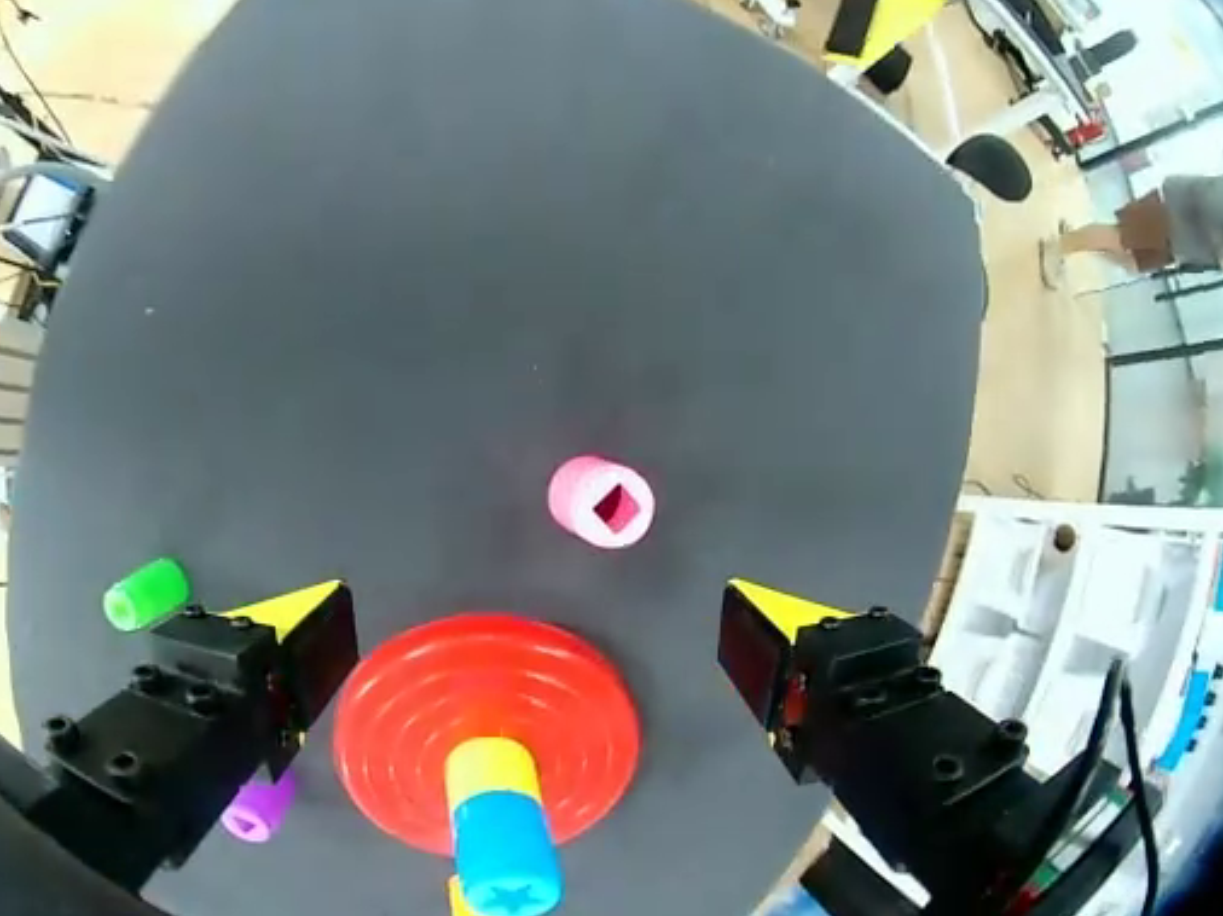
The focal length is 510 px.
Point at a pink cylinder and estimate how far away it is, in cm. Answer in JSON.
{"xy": [598, 499], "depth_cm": 20.9}
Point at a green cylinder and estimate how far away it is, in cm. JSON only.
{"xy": [153, 590], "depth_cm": 18.6}
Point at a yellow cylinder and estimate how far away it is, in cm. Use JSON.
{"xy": [484, 764], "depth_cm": 19.9}
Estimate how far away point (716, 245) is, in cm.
27.9
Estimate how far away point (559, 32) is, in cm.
27.0
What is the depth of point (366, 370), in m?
0.243
